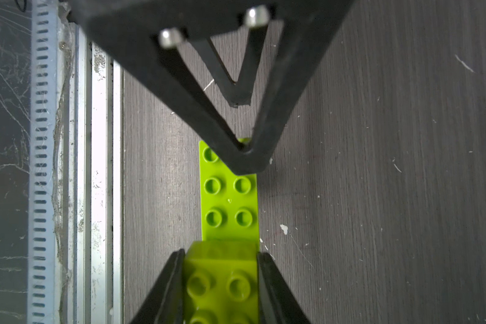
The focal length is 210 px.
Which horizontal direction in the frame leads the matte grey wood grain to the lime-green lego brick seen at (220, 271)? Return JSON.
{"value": "left"}
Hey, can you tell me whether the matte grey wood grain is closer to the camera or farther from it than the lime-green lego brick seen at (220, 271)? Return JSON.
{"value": "farther"}
